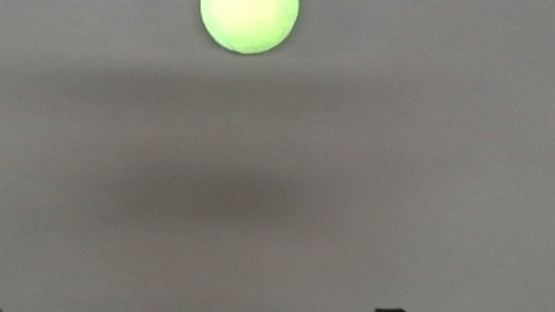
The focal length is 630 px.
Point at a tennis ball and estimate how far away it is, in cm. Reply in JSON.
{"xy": [249, 5], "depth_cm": 40.2}
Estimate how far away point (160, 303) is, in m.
0.51
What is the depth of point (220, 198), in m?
0.49
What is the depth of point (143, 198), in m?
0.49
